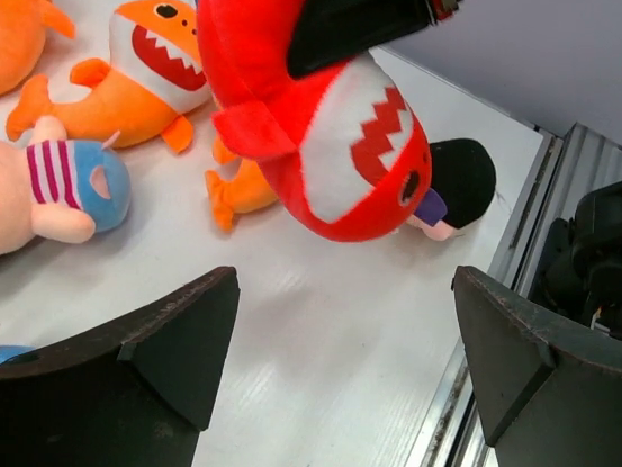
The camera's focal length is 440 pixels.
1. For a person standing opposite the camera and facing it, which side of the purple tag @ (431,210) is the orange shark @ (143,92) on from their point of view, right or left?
right
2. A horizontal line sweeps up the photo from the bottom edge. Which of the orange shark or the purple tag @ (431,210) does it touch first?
the purple tag
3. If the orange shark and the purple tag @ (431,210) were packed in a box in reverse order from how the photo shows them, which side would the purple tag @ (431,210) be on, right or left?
left
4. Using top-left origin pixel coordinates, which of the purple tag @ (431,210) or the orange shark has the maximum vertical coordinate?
the purple tag
